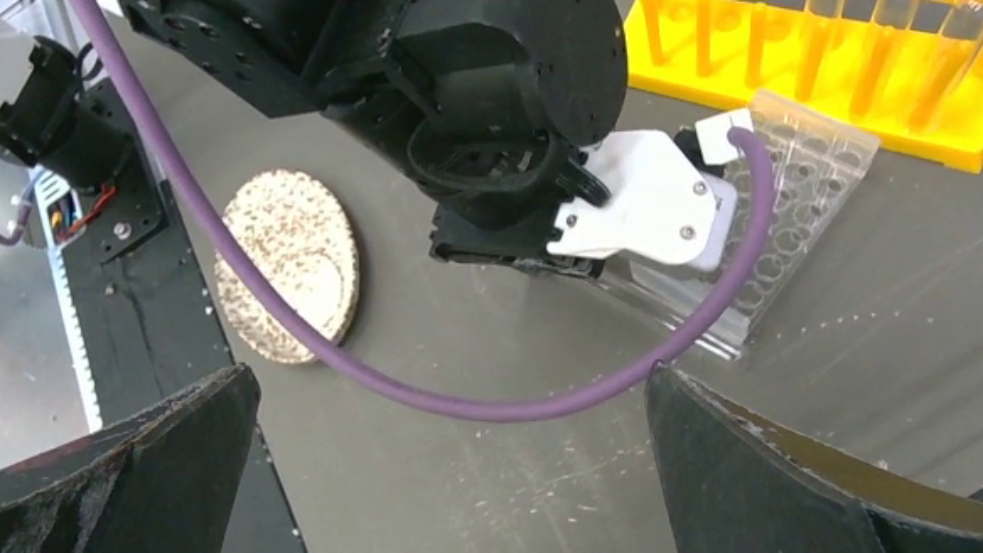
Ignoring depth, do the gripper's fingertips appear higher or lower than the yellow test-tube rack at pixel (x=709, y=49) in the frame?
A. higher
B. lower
B
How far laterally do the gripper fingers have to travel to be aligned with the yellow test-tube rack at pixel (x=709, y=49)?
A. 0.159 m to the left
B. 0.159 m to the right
B
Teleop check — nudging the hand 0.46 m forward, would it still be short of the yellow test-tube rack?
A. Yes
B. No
B
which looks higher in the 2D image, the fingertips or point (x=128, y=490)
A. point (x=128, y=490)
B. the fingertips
B
